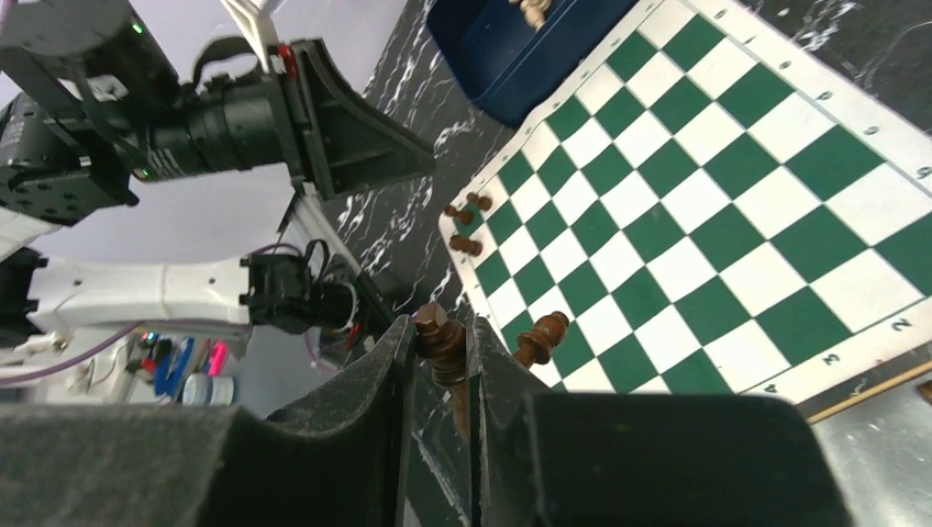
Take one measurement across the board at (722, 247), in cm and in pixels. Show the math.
Physical size ≈ 33.2 cm
Opposite edges: (552, 94), (862, 373)
Size in the image = √((862 − 552)² + (373 − 94)²) = 417 px
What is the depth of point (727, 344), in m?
0.314
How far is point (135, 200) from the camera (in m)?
0.331
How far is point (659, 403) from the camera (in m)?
0.034
